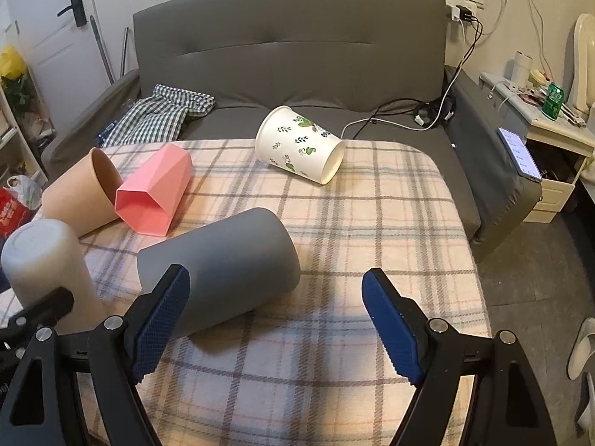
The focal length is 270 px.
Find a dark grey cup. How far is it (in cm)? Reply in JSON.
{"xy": [225, 271], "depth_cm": 15.7}
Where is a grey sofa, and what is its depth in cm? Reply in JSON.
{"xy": [290, 49], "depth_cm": 76.3}
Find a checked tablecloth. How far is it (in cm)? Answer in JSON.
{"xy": [364, 227], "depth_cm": 24.5}
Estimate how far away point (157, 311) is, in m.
0.077
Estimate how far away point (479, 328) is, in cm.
15.2
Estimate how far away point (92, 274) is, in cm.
22.5
